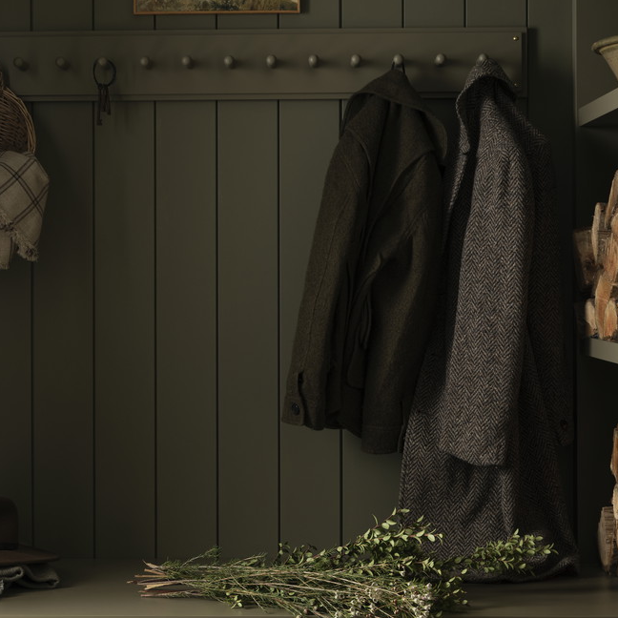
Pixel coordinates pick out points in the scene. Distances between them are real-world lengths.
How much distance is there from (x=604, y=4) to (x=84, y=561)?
1.80m

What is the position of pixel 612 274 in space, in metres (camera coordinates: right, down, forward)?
(0.63, -0.07, 2.27)

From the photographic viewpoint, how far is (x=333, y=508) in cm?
261

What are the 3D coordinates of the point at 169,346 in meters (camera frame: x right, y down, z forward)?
(-0.34, 0.09, 2.61)

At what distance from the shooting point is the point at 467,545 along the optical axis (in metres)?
2.40

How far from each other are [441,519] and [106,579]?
2.50ft

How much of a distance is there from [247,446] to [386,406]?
390mm

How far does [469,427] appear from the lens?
7.61 ft

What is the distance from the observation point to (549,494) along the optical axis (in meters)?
2.44

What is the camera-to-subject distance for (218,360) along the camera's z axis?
2610 millimetres

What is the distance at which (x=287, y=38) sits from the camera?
2588 mm

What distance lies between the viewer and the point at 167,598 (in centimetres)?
221

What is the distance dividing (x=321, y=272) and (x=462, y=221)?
33 centimetres

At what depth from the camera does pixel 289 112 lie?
2617 mm

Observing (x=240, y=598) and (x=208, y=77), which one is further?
(x=208, y=77)

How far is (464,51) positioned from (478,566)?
119 cm

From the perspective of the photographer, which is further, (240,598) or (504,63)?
(504,63)

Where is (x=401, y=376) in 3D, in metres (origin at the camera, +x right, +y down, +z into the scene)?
(0.20, 0.15, 2.41)

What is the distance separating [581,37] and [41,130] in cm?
129

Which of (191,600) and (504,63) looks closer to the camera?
(191,600)

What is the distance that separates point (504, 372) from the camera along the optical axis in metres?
2.29
